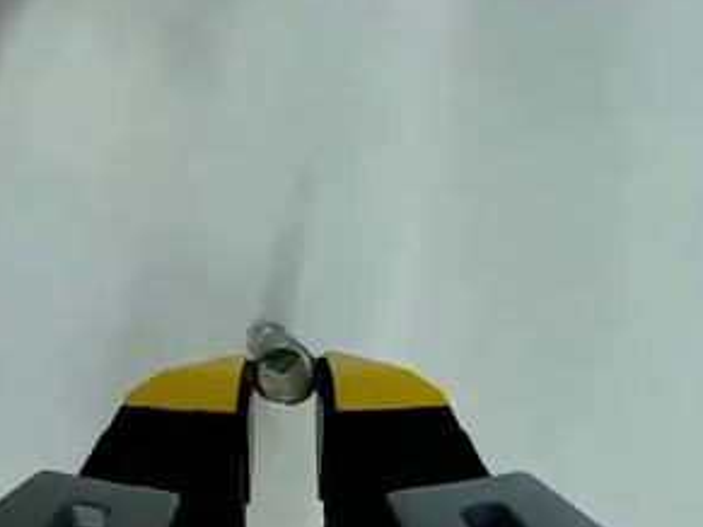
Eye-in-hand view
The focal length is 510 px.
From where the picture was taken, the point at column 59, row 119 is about 0.19 m away.
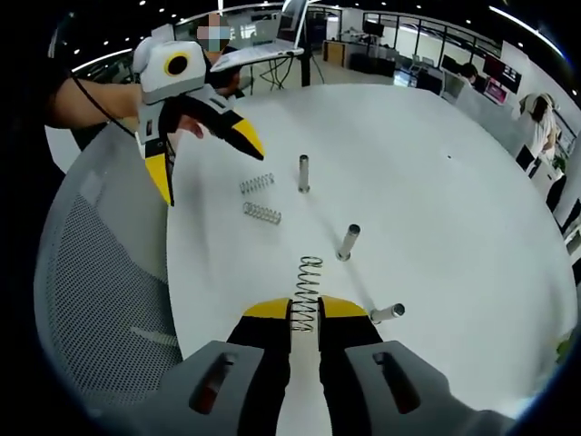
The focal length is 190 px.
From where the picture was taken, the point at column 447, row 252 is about 0.21 m away.
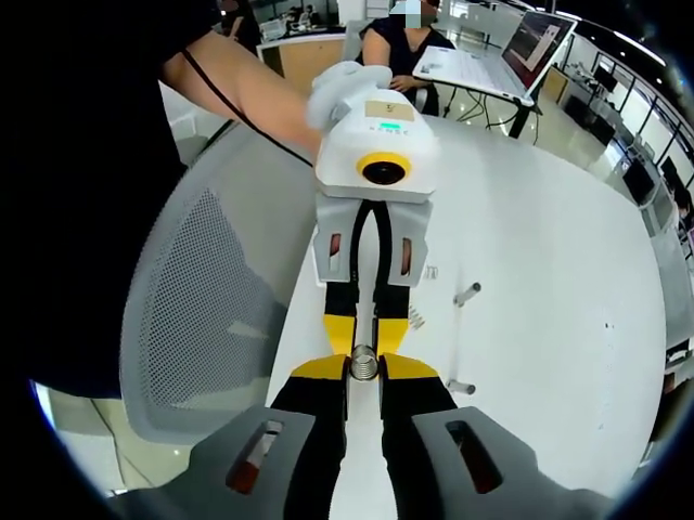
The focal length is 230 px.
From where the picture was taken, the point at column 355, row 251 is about 0.16 m away.
